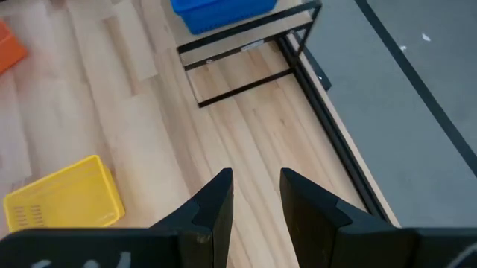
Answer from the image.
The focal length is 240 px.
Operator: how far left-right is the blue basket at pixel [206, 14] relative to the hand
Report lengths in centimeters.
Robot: left by 4.9 cm
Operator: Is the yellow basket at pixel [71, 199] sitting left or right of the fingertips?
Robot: left
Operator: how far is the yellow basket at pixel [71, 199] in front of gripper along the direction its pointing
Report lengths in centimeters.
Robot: 25.9 cm
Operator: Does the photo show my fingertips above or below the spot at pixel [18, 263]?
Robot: above
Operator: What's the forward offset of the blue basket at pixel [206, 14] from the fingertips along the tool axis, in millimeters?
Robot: 242 mm
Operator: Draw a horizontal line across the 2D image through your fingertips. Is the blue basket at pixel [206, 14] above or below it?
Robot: above
